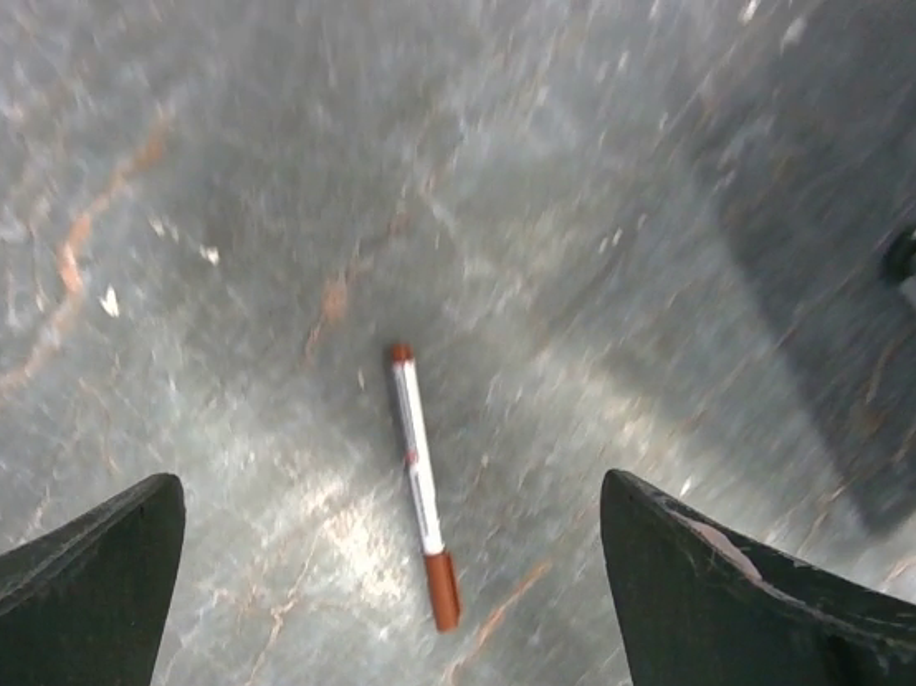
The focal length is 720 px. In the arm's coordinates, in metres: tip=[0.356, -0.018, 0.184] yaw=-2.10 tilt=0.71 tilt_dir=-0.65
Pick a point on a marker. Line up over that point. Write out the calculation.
Marker: pixel (442, 585)
Going straight down, the gripper lands at: (350, 368)
Error right in the picture ~ 0.042 m
Error up in the picture ~ -0.106 m
Picture right, in the arm's axes = (cos(yaw), sin(yaw)) = (cos(-2.10), sin(-2.10)) = (-0.505, -0.863)
Picture up, in the arm's axes = (-sin(yaw), cos(yaw)) = (0.863, -0.505)
Move = error right * picture right + error up * picture up = 0.042 * (-0.505, -0.863) + (-0.106) * (0.863, -0.505) = (-0.113, 0.017) m
Goal = tip + move = (0.356, -0.018) + (-0.113, 0.017) = (0.243, -0.001) m
Distance to move = sqrt((-0.113)**2 + 0.017**2) = 0.114 m
Lined up before the move (within 0.02 m)? 0.114 >= 0.02, so no
